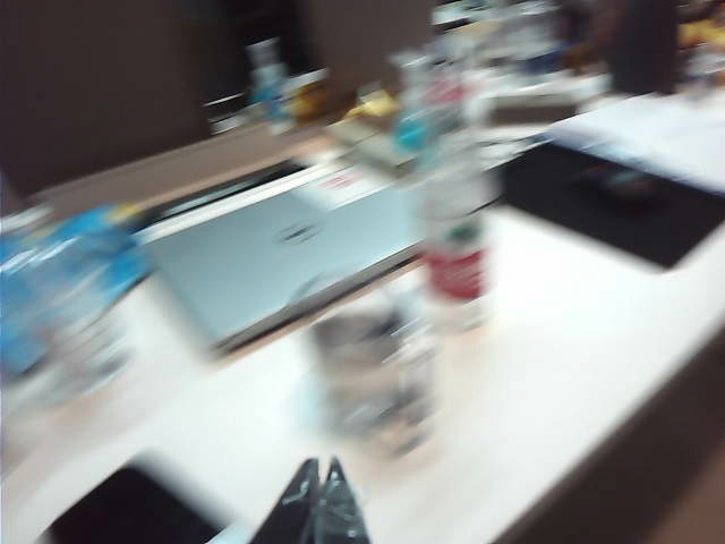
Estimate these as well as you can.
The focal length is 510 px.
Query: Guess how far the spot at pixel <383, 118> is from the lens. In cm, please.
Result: 76.4 cm.
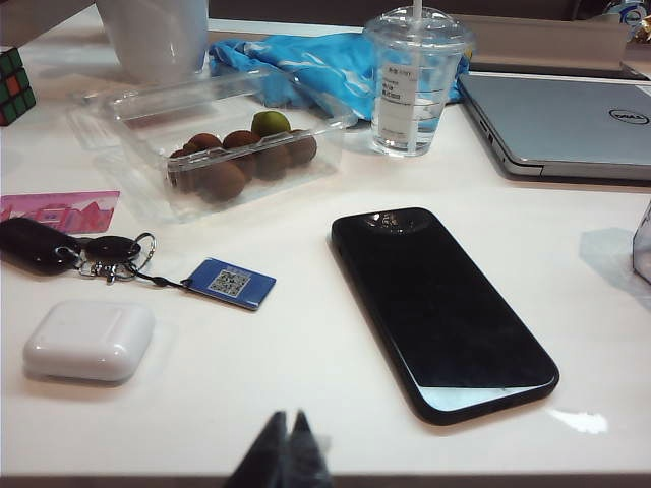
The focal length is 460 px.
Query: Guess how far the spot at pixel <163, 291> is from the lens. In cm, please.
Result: 29.0 cm.
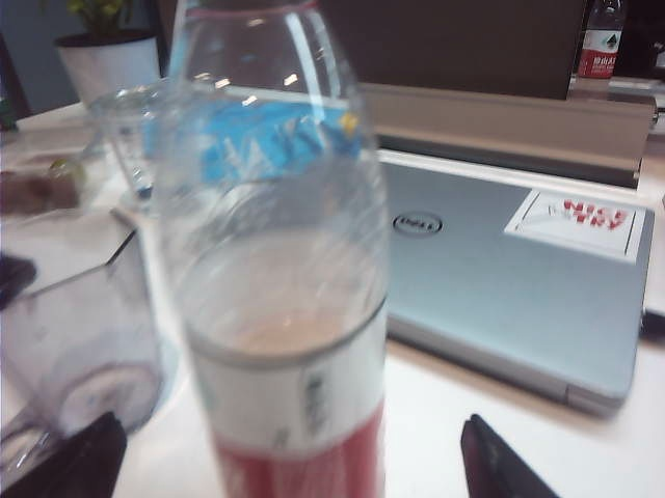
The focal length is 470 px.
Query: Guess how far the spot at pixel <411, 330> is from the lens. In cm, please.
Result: 28.5 cm.
